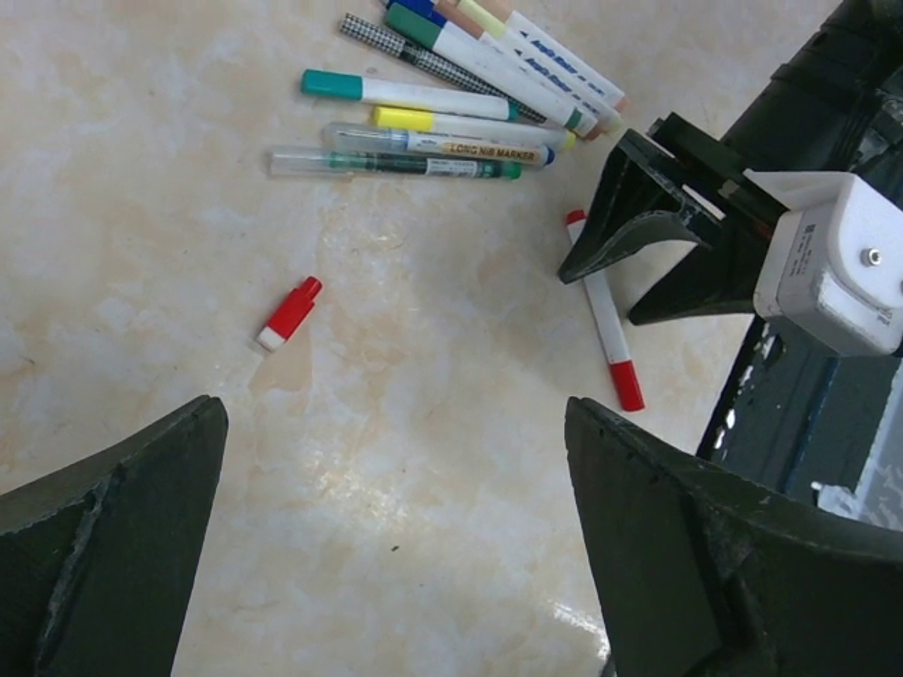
Camera-to-yellow cap at (402, 119) range?
32.4 centimeters
How far ahead of the fingertips, along the gripper's axis, is the teal cap at (323, 83)?
21.7 centimeters
whats the distance gripper tips -> the red cap at (294, 309)
15.5 centimeters
